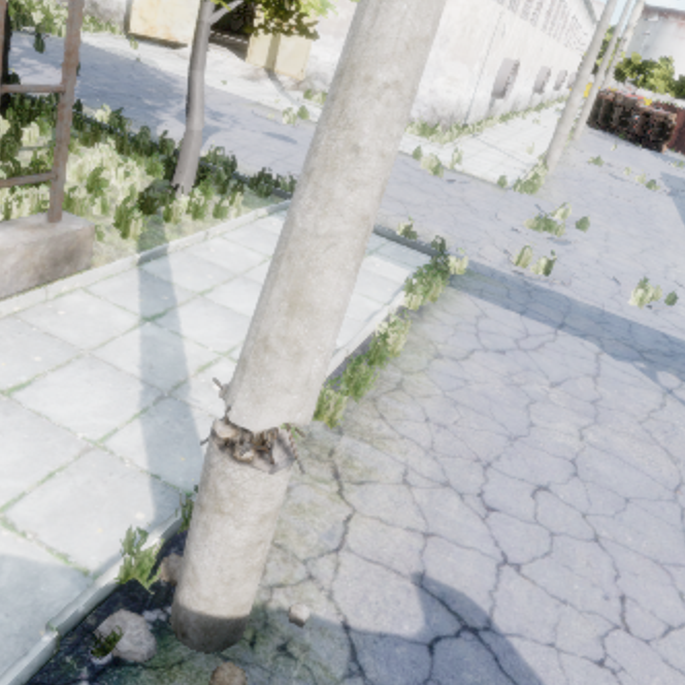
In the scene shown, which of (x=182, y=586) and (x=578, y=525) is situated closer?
(x=182, y=586)

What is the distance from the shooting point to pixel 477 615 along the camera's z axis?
201 inches

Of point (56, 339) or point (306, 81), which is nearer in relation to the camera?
point (56, 339)

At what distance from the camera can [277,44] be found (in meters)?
26.7

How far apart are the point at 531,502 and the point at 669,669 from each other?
1.71 meters

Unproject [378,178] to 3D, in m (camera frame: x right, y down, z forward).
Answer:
(0.18, -0.84, 3.25)

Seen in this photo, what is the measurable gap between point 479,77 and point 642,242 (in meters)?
13.5

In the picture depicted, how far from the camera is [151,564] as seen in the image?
14.6 feet

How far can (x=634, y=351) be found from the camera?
10.6 meters

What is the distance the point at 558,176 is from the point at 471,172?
6.09 m

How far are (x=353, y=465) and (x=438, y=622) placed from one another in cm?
166

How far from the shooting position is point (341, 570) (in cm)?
514

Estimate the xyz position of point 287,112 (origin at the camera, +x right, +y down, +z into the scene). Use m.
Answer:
(-1.68, -7.16, 19.74)

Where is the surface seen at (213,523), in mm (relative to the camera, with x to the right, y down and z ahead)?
(-729, 998, 3868)

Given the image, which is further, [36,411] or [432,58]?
[432,58]

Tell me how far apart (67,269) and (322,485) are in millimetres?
4273

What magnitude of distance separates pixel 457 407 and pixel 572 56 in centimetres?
7418

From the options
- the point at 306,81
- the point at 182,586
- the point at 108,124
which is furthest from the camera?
the point at 306,81

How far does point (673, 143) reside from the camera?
50.6m

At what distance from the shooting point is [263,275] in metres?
9.44

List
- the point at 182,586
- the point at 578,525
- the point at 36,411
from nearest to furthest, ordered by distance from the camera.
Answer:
1. the point at 182,586
2. the point at 36,411
3. the point at 578,525

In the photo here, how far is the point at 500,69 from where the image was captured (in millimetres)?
31254

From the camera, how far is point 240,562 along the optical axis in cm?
397
